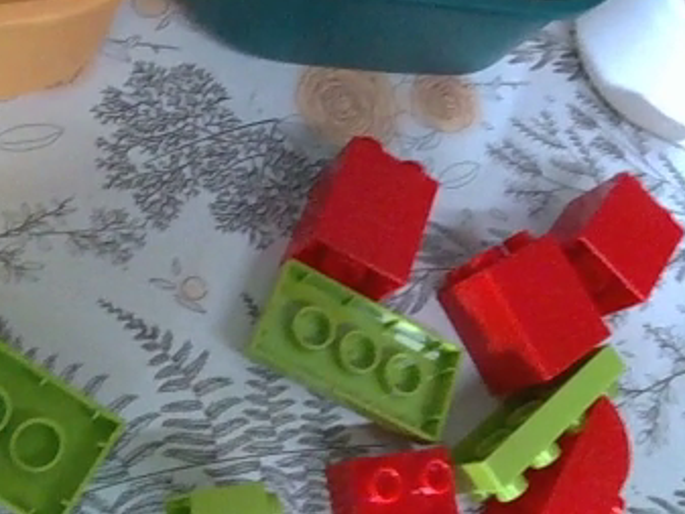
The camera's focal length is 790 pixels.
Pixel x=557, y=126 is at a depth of 32.3 cm.
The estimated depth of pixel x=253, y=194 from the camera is 25.9 cm.
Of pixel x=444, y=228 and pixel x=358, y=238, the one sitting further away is pixel x=444, y=228.
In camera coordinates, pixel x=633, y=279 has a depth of 27.0 cm.
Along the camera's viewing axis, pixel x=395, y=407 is 24.5 cm out.
